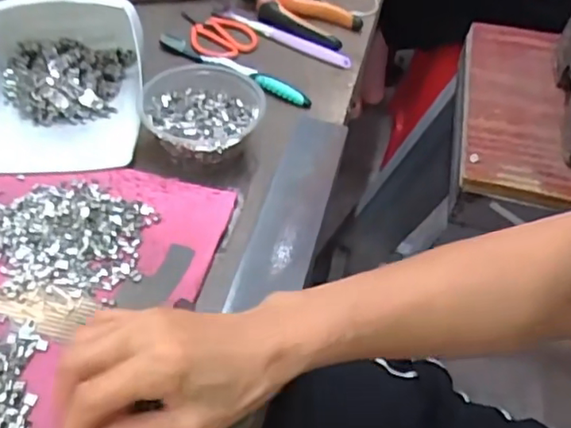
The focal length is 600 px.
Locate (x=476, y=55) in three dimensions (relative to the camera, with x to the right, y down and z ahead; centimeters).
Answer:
(23.0, -19.4, 75.6)

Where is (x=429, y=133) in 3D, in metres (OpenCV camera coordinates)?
(0.206, -0.120, 0.900)

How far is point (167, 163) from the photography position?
1.689ft

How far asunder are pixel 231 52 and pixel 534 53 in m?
0.371

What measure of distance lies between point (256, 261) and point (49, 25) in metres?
0.326

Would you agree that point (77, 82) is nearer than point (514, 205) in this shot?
Yes

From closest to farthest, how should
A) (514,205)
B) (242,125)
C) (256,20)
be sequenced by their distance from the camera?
(242,125) < (514,205) < (256,20)

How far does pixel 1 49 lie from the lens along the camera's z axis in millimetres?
550

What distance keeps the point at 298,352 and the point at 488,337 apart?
0.393 ft

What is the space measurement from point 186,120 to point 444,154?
520 millimetres

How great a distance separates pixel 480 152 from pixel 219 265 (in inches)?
12.22

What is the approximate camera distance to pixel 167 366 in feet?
0.973

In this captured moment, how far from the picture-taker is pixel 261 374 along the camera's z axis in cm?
32.6

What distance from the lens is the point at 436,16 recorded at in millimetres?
1398

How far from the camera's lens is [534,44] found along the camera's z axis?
2.492 feet

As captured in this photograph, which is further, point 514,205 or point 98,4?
point 514,205

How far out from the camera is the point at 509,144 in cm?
63.0

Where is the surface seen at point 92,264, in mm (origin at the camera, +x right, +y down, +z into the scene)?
(-141, 36, 426)

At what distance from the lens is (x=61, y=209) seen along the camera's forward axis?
0.453 metres

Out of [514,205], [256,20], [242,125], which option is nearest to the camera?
[242,125]

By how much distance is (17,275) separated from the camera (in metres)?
0.415

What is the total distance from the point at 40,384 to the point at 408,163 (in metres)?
0.705

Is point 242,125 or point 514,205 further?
point 514,205
